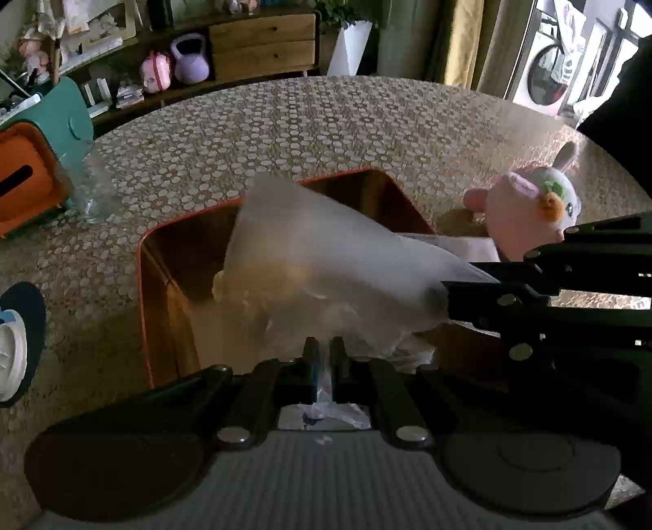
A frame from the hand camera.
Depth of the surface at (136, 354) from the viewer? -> Approximately 19.4 cm
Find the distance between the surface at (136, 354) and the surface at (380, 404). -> Approximately 19.8 cm
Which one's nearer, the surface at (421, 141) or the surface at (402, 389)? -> The surface at (402, 389)
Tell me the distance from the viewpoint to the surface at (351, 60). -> Approximately 135.0 cm
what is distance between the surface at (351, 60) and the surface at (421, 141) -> Approximately 138.4 cm
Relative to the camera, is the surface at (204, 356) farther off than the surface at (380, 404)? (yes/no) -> Yes
